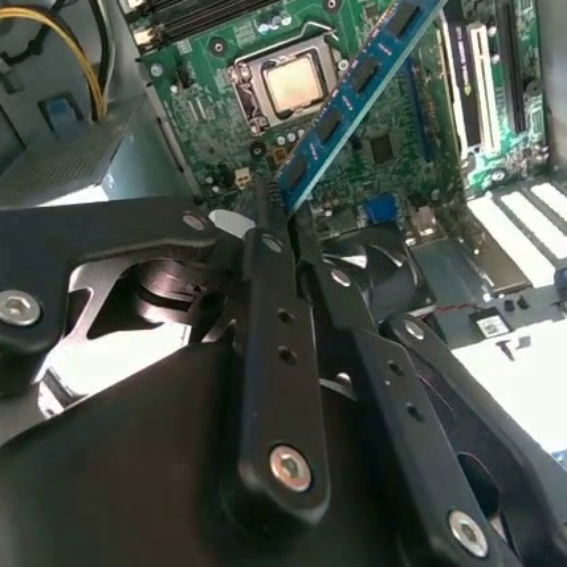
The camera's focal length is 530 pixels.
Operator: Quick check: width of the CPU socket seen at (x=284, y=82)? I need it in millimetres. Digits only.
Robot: 65
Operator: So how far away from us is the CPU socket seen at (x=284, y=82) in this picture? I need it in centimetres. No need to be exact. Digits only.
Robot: 34
